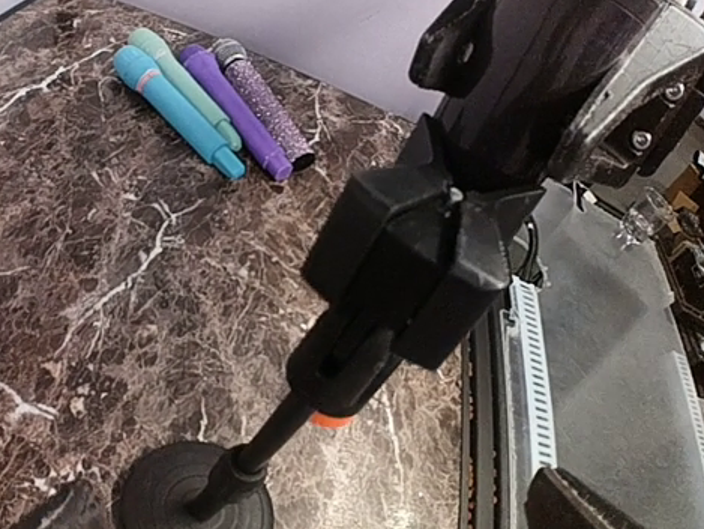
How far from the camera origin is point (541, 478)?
3.73 inches

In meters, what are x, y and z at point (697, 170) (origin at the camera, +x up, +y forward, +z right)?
(0.661, 3.261, 2.623)

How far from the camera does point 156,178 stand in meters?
0.50

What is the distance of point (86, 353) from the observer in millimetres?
360

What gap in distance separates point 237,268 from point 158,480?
221 mm

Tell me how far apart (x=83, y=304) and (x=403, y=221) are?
34.0 cm

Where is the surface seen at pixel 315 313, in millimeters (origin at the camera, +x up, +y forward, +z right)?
(-46, 489, -34)

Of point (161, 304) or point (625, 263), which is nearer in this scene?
point (161, 304)

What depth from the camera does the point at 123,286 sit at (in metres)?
0.41

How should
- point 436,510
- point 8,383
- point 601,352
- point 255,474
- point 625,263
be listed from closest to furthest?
point 255,474, point 8,383, point 436,510, point 601,352, point 625,263

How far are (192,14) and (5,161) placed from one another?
49.5 cm

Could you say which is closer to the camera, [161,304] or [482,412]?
[161,304]

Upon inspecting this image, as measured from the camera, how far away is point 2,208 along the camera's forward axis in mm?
394

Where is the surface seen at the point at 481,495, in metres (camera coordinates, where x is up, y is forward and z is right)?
(-0.214, 0.439, 0.122)

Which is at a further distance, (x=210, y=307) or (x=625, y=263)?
(x=625, y=263)

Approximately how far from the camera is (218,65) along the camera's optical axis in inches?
24.43

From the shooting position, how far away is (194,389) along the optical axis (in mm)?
387

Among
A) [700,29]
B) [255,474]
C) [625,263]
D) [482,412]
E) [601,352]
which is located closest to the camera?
[700,29]

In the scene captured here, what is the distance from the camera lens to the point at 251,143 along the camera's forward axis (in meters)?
0.58

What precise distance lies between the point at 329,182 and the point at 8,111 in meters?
0.39

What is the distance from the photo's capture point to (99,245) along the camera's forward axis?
1.390ft

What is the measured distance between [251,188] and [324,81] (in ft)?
1.28

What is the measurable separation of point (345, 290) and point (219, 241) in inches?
14.37
